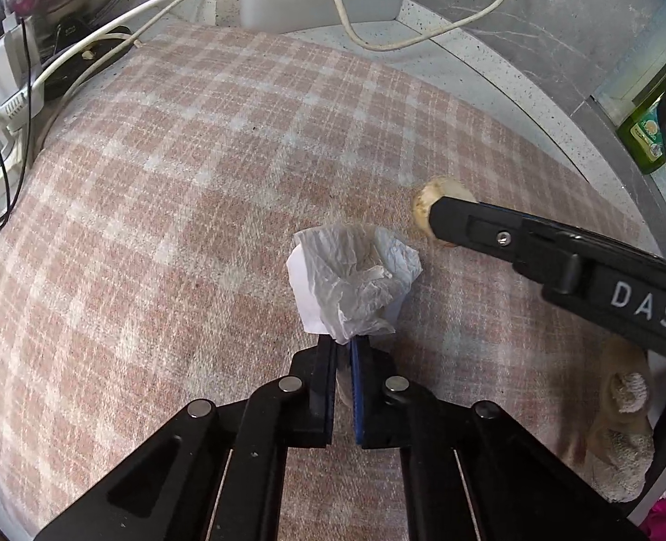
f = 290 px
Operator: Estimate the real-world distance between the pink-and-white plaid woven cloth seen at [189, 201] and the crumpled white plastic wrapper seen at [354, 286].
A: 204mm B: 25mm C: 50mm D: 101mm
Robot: D
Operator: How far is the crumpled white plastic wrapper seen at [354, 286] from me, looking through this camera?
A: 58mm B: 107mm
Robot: B
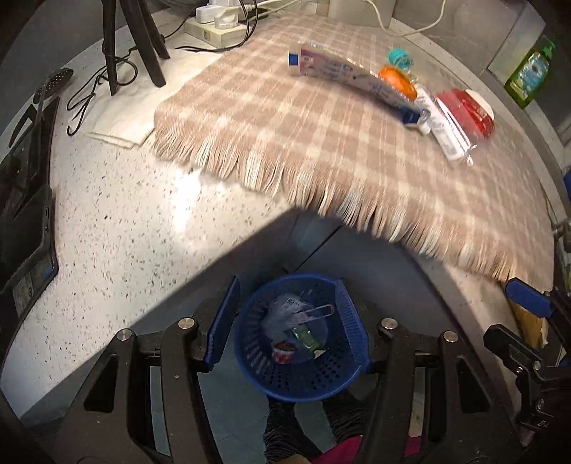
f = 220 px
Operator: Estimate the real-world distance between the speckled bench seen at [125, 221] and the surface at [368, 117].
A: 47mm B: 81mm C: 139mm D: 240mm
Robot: D
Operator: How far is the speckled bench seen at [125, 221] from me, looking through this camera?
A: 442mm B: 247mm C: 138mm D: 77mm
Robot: C
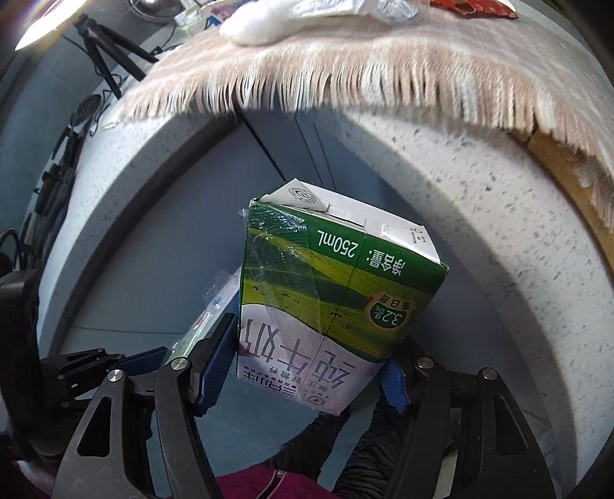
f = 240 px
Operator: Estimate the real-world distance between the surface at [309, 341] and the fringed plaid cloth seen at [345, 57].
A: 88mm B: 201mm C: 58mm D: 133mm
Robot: D
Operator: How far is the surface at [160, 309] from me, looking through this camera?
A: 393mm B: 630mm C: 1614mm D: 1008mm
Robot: A
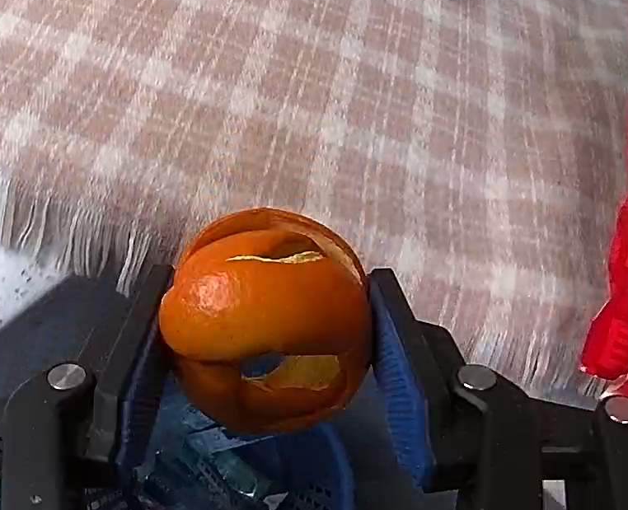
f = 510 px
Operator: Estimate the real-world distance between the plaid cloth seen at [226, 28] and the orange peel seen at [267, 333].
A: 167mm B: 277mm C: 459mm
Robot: A
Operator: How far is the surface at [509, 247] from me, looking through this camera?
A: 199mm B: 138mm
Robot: A
